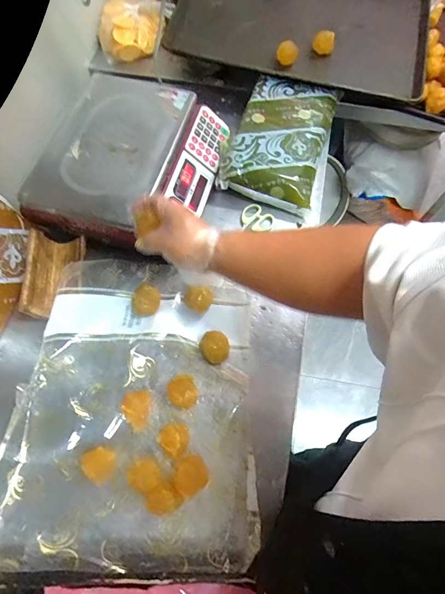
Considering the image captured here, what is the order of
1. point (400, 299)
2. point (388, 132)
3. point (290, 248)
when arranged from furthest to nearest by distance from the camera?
1. point (388, 132)
2. point (290, 248)
3. point (400, 299)

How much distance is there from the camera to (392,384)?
0.271 meters

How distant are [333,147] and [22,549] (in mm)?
1407

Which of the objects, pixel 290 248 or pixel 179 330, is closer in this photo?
pixel 290 248

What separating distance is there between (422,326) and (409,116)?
2.605 ft

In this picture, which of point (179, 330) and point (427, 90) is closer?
point (179, 330)

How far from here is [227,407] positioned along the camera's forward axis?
0.543m

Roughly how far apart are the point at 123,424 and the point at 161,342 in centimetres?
14.6

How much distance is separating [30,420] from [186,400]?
25.2cm

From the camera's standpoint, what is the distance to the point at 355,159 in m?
1.242

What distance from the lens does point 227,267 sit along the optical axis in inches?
16.80

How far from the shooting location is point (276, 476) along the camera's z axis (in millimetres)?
512

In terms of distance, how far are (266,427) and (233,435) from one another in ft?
0.181

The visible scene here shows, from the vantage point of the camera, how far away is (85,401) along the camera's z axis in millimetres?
544

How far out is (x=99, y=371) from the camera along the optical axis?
0.562m

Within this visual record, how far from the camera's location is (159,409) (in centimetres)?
54.3

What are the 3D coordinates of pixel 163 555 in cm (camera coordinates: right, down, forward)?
(-8.2, 36.2, 46.4)

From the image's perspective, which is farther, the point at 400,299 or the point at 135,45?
the point at 135,45

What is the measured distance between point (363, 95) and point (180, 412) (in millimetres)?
800

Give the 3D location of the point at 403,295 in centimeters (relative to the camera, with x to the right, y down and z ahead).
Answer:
(14.5, -0.2, 26.7)

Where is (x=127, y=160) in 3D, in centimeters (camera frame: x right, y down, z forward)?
(-17.5, -25.2, 61.2)

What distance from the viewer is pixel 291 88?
2.440 feet

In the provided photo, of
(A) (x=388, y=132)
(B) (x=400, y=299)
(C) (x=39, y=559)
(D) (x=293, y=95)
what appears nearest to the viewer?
(B) (x=400, y=299)
